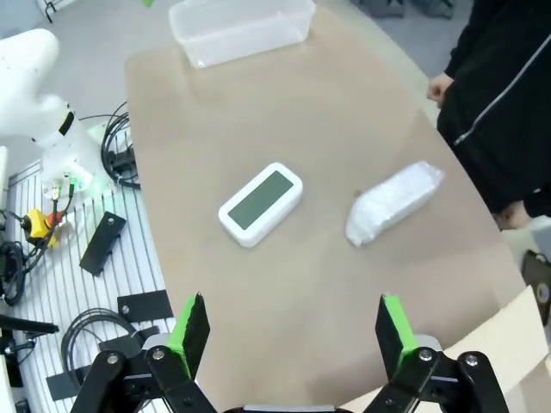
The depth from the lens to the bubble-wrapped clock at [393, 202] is 17.3 in.
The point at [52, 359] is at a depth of 21.4 in.
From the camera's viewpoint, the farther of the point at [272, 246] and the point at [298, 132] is the point at [298, 132].
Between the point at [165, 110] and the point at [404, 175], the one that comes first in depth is the point at [404, 175].
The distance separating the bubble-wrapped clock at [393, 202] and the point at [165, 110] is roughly 19.4 in.
